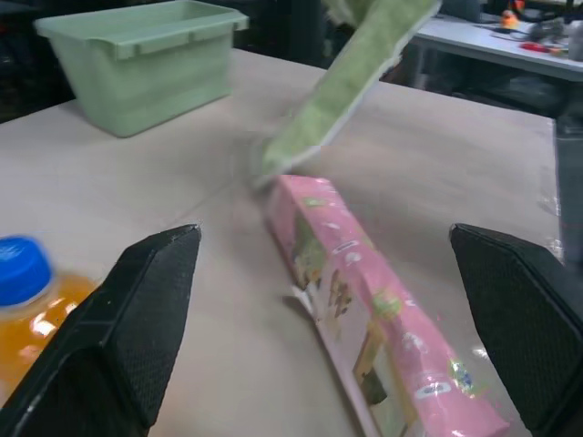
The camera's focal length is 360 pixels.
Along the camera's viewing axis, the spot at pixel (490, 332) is 3.2 in out.
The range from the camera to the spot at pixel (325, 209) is 12.2 in.
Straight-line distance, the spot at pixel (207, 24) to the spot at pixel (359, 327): 18.5 in.
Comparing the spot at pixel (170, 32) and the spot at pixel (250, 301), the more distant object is the spot at pixel (170, 32).
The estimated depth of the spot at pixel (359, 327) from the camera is 9.3 in.
